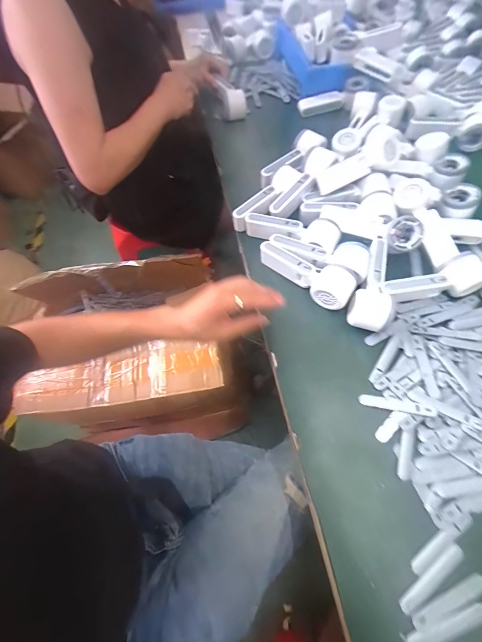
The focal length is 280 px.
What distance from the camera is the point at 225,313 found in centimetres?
39.3

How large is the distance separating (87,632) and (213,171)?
3.118 feet

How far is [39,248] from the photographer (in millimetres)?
1431

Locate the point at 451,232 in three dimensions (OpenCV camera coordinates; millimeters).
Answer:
(370, -155, 495)

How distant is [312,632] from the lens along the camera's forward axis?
0.800 m

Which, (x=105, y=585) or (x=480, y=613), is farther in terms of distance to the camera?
(x=105, y=585)

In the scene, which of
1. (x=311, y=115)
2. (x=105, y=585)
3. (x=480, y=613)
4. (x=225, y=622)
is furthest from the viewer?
(x=311, y=115)

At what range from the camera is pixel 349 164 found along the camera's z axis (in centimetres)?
52.2

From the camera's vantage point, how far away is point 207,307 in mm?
392

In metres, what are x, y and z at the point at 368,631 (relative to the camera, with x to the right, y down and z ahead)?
(0.138, 0.337, 0.305)

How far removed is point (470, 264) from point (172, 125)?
61.9 centimetres

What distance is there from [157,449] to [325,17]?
41.23 inches

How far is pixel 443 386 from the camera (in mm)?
400

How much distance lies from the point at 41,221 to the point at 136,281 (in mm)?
1118

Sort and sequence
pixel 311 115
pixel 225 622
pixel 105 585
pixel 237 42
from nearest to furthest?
pixel 225 622 < pixel 105 585 < pixel 311 115 < pixel 237 42

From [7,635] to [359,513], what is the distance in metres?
0.584

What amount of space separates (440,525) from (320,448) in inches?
6.18

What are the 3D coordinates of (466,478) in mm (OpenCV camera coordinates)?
(283, 197, 353)

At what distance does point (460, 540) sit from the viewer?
0.331 metres

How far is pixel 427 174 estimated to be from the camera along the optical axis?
0.564 metres

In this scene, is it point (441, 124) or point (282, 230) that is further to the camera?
point (441, 124)

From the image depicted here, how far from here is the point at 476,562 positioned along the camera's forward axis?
0.323 metres

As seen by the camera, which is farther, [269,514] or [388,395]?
[269,514]
